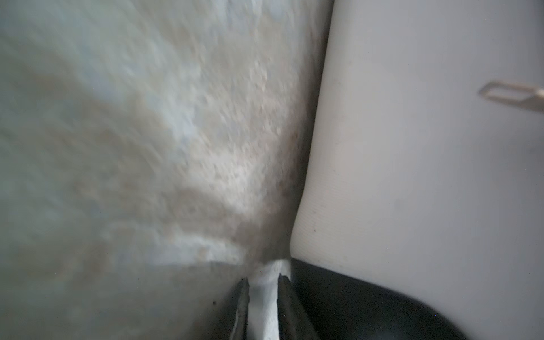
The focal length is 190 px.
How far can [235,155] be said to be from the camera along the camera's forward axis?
0.271ft

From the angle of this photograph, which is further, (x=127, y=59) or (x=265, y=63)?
(x=265, y=63)

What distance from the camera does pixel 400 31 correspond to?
0.106m

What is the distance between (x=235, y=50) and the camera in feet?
0.253

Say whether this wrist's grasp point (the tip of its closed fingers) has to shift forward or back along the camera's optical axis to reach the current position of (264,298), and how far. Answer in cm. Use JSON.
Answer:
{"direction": "forward", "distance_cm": 2.1}

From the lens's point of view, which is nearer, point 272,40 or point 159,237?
point 159,237

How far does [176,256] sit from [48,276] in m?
0.029

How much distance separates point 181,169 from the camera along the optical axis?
62mm

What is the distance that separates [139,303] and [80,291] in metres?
0.016

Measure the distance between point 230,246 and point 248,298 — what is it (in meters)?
0.022

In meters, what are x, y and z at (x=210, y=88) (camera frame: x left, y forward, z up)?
(0.019, 0.069, 0.031)

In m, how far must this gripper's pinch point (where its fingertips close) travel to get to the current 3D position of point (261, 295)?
0.022

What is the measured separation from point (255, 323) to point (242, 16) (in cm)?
14.3

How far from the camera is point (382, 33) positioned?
0.360ft

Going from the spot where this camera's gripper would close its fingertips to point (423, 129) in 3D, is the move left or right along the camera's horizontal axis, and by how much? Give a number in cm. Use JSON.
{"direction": "right", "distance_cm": 7.6}

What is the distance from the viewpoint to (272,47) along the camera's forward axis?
0.098 meters

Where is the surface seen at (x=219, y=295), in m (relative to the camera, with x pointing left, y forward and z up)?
(0.019, 0.081, -0.046)

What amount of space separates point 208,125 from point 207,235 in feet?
0.126

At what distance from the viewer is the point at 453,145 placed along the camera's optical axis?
3.22 inches

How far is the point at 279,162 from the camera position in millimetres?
116

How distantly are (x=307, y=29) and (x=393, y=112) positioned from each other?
0.082 meters

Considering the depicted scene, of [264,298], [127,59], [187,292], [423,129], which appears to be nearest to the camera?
[127,59]

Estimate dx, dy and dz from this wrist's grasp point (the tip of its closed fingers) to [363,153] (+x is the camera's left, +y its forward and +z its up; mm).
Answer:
(-52, 4, 63)

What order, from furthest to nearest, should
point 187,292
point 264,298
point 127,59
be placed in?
point 264,298, point 187,292, point 127,59

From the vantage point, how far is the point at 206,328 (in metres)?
0.077

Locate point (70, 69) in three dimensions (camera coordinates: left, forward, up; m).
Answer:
(0.040, 0.039, 0.021)
